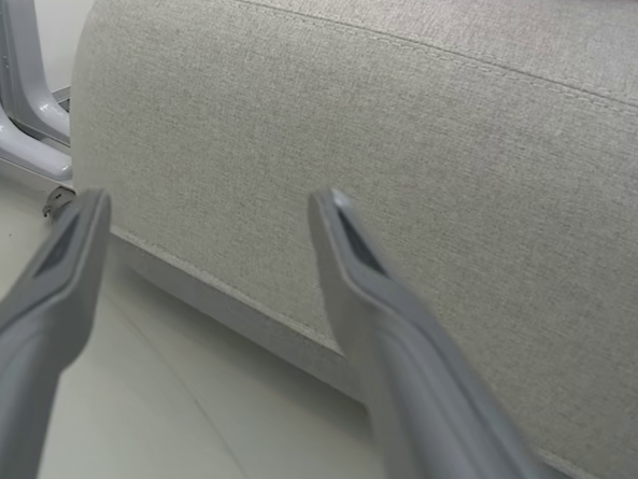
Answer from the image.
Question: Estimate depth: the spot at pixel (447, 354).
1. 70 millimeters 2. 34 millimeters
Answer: 1.

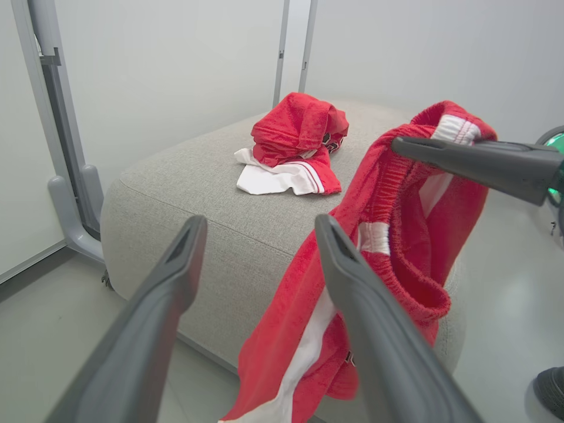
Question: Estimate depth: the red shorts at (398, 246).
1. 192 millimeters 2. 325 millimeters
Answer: 1.

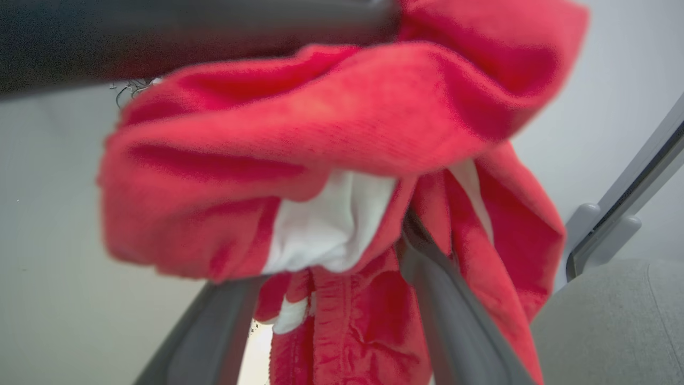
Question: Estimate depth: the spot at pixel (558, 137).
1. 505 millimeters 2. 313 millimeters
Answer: 1.

